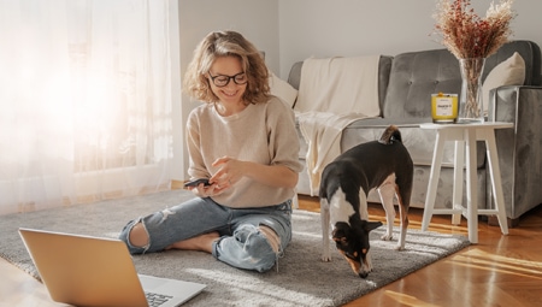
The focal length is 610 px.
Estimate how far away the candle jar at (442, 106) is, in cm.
241.4
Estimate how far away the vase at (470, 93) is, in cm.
246.7
